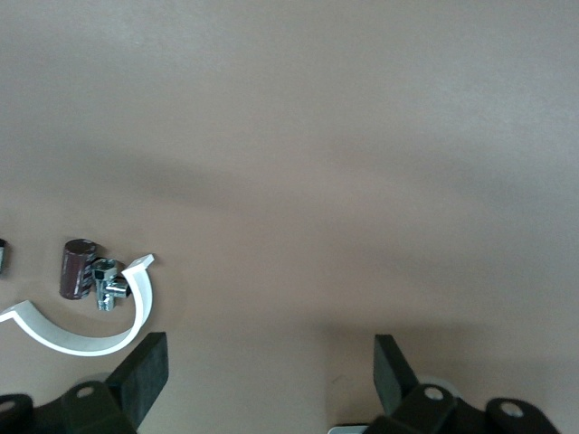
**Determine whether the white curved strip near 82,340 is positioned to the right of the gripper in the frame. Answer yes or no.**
No.

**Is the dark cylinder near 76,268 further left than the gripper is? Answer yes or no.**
Yes.

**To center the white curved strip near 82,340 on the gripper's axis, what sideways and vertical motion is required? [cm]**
Left: 24.3 cm, then down: 10.4 cm.

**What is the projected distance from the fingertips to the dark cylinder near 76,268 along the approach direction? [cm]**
19.8 cm.

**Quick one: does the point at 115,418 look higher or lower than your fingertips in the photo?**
Lower.

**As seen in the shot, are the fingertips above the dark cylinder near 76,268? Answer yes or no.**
No.

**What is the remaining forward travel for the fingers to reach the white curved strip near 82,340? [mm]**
247 mm.

